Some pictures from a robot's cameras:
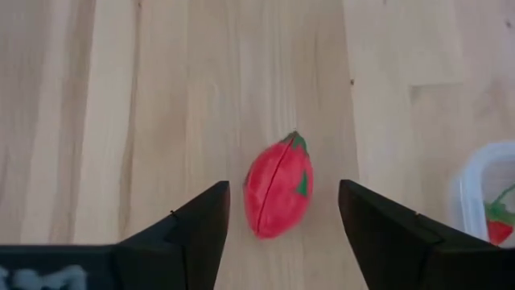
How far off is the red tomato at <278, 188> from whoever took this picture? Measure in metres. Maybe 0.166 m.
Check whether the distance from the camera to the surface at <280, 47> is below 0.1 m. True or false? false
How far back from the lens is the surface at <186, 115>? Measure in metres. Close to 0.224 m.
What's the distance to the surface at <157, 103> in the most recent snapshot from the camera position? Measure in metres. Close to 0.228 m.
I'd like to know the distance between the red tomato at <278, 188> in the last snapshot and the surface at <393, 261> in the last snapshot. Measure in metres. 0.100 m or so.
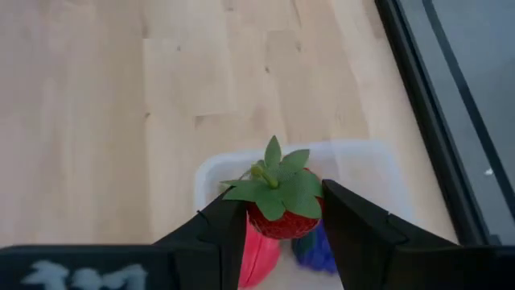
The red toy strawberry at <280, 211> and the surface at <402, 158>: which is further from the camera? The surface at <402, 158> lies farther out.
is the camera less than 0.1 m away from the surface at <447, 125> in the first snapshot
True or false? false
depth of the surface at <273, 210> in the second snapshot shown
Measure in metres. Looks like 0.093 m.
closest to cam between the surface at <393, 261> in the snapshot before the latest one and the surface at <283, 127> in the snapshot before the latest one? the surface at <393, 261> in the snapshot before the latest one
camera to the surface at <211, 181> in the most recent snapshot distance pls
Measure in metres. Looks like 0.207 m.
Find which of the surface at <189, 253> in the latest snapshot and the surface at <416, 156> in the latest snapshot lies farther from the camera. The surface at <416, 156> in the latest snapshot is further.
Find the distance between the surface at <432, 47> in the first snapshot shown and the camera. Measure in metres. About 0.217 m.
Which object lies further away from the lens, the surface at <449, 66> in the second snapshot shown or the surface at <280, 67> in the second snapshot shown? My answer is the surface at <449, 66> in the second snapshot shown.
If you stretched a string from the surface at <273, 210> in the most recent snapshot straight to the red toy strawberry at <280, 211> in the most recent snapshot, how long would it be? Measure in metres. Around 0.003 m.
